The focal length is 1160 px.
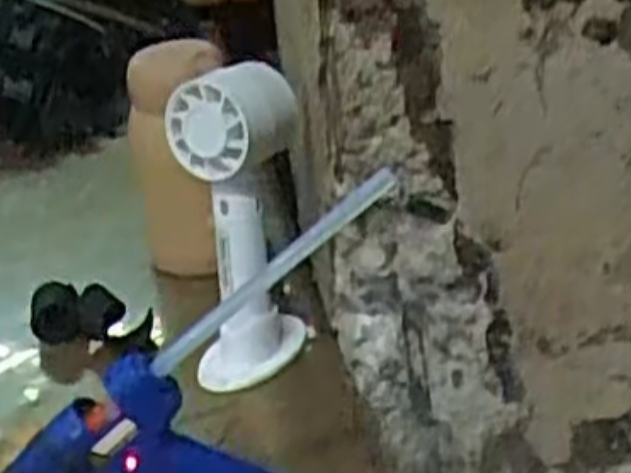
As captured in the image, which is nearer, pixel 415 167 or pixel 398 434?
pixel 415 167

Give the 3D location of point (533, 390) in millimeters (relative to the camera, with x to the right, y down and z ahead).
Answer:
(106, 75, 573)

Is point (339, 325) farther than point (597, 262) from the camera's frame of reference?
Yes

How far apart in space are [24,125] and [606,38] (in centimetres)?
68.2

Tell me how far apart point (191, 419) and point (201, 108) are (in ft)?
0.530

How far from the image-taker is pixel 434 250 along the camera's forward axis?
547 millimetres

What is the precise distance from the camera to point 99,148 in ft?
3.208

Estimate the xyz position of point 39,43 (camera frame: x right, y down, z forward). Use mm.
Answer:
(-258, -181, 1069)

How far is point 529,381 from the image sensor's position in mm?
572

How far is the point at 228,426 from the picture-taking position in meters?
0.610

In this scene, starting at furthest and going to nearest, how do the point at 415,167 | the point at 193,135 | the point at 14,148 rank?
1. the point at 14,148
2. the point at 193,135
3. the point at 415,167

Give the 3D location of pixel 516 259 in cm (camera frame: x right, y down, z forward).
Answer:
(9.2, 1.1, 53.9)

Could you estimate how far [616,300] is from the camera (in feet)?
1.828

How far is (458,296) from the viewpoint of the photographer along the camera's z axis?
1.825ft

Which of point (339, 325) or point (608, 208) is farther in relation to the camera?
point (339, 325)

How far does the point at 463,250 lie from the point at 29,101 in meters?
0.623

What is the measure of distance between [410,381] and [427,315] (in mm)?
57

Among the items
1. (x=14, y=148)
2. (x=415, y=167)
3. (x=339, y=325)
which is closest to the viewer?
(x=415, y=167)

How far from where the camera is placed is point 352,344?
647 mm

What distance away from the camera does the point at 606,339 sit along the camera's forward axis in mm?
564

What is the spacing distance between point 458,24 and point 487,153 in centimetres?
6.0

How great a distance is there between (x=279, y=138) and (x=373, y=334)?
0.119 m

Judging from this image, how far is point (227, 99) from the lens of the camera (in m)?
0.573
